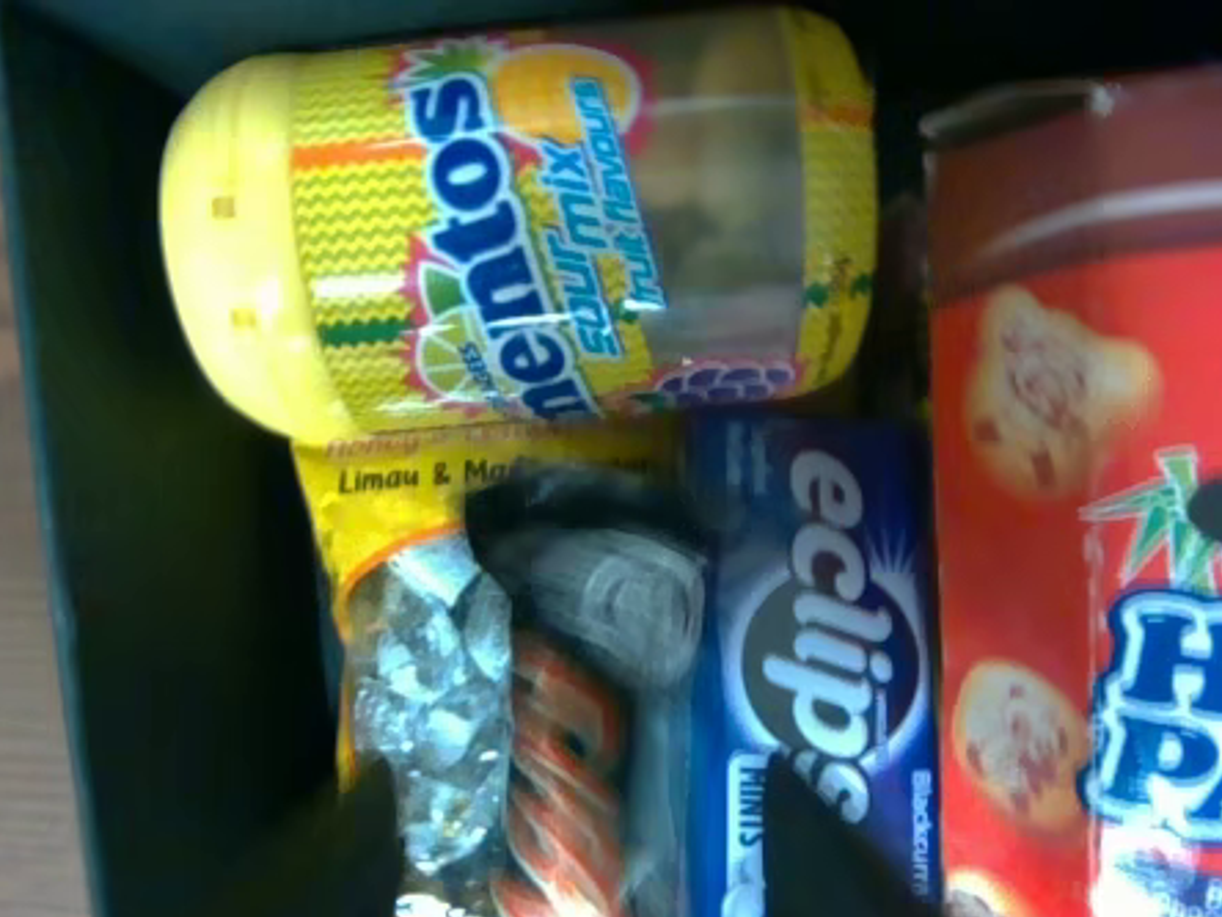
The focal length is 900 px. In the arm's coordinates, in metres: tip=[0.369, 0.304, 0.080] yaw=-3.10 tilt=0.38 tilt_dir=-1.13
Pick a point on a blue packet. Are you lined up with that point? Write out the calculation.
Blue packet: at (816, 656)
Spot straight below the gripper: (610, 700)
Offset right in the image ~ 0.029 m
Offset up in the image ~ 0.010 m
Image right, in the arm's axes = (cos(yaw), sin(yaw)) = (cos(-3.10), sin(-3.10)) = (-0.999, -0.042)
Image up, in the arm's axes = (-sin(yaw), cos(yaw)) = (0.042, -0.999)
Move = offset right * image right + offset up * image up = 0.029 * (-0.999, -0.042) + 0.010 * (0.042, -0.999) = (-0.029, -0.011) m
Target = tip + move = (0.369, 0.304) + (-0.029, -0.011) = (0.340, 0.293) m
Distance to move = sqrt((-0.029)**2 + (-0.011)**2) = 0.031 m
Lined up (within 0.02 m)? 0.031 >= 0.02, so no
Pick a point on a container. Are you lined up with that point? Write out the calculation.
Container: at (529, 224)
Spot straight below the gripper: (610, 700)
Offset right in the image ~ -0.008 m
Offset up in the image ~ 0.067 m
Image right, in the arm's axes = (cos(yaw), sin(yaw)) = (cos(-3.10), sin(-3.10)) = (-0.999, -0.042)
Image up, in the arm's axes = (-sin(yaw), cos(yaw)) = (0.042, -0.999)
Move = offset right * image right + offset up * image up = -0.008 * (-0.999, -0.042) + 0.067 * (0.042, -0.999) = (0.011, -0.067) m
Target = tip + move = (0.369, 0.304) + (0.011, -0.067) = (0.380, 0.237) m
Distance to move = sqrt(0.011**2 + (-0.067)**2) = 0.068 m
Lined up (within 0.02 m)? 0.068 >= 0.02, so no
